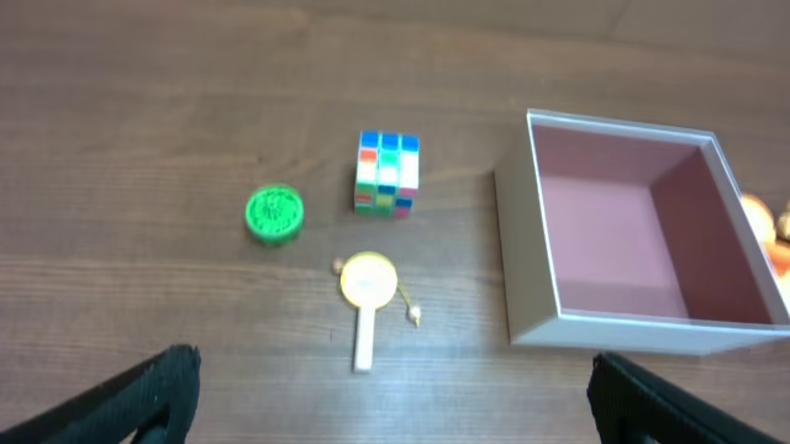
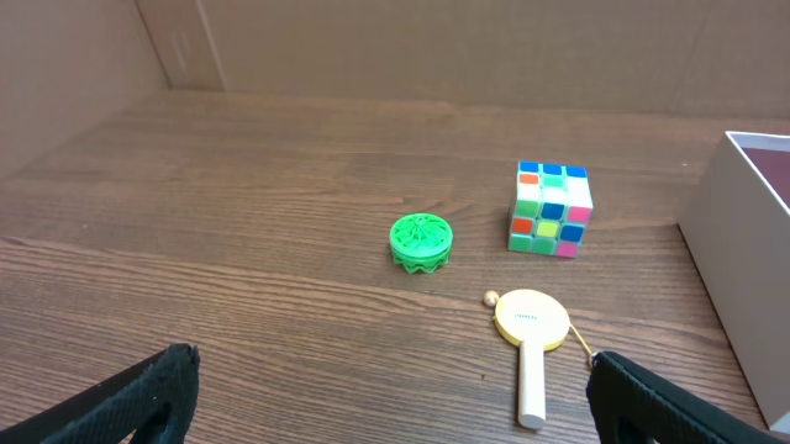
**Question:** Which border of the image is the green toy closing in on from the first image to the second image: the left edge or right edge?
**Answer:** right edge

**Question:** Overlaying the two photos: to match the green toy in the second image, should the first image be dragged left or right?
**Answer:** right

